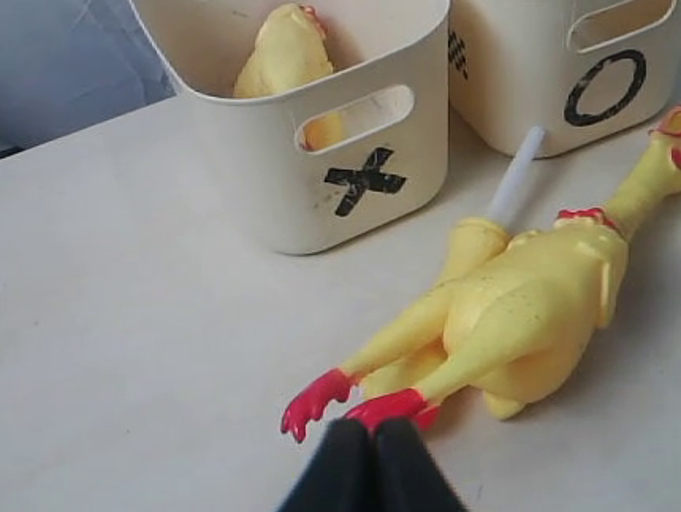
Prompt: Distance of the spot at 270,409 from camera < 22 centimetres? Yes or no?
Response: no

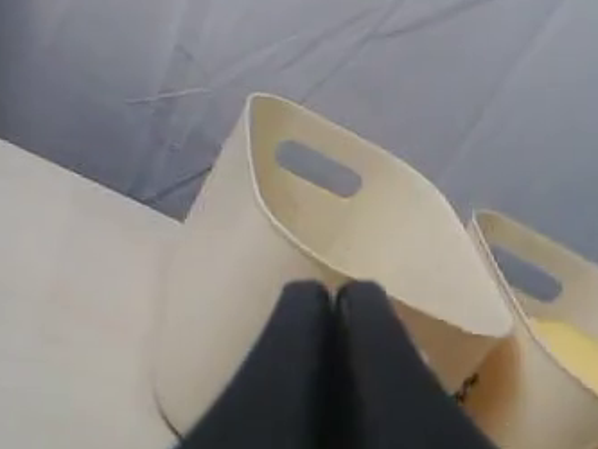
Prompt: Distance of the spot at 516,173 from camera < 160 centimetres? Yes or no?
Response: yes

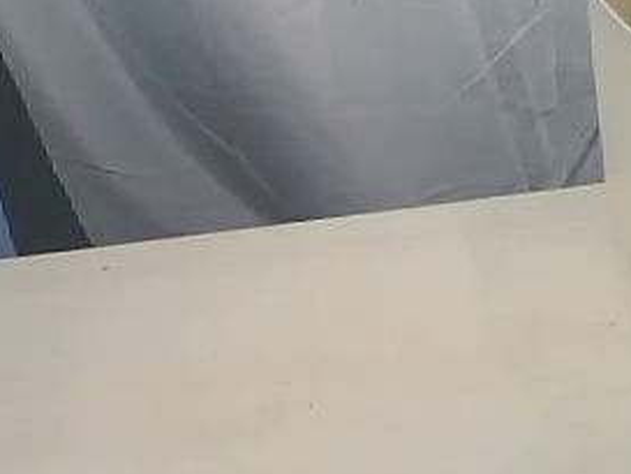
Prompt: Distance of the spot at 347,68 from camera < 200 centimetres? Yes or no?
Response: yes

